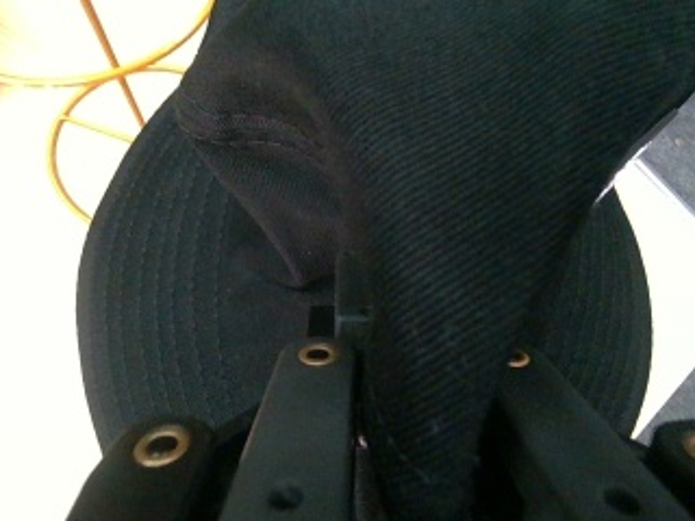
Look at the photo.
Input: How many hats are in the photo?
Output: There is one hat.
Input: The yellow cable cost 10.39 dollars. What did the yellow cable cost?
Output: The yellow cable cost 10.39 dollars.
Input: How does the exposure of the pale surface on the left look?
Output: Very bright and washed out
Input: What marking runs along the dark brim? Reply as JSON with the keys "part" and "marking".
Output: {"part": "brim", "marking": "curved rows of stitching"}
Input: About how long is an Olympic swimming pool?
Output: 50 metres
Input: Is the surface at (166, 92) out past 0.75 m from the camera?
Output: no
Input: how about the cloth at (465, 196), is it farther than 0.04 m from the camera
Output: yes
